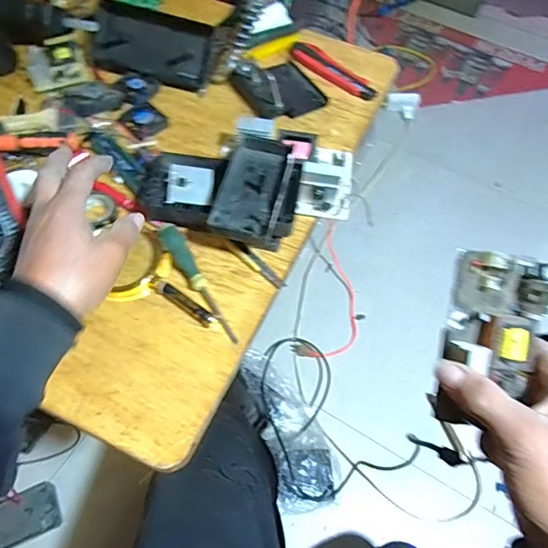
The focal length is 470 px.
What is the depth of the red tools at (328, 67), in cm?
69.0
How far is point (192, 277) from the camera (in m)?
0.50
